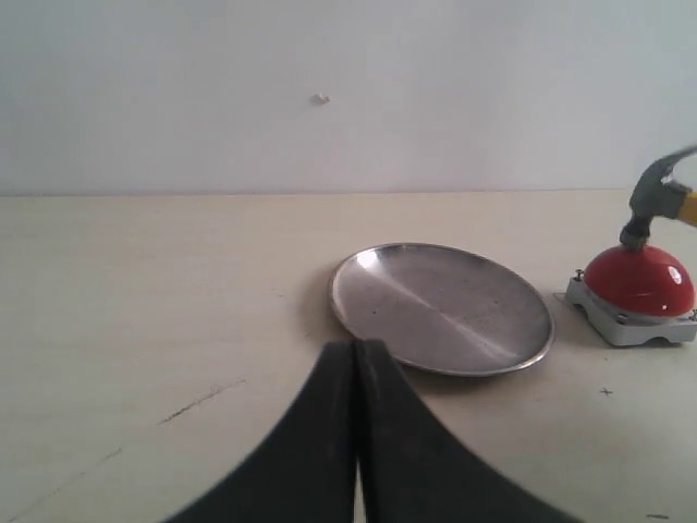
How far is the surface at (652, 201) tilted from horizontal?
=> approx. 77°
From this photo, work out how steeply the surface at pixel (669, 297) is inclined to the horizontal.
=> approx. 64°
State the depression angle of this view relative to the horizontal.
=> approx. 30°
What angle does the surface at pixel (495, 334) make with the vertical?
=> approx. 85°
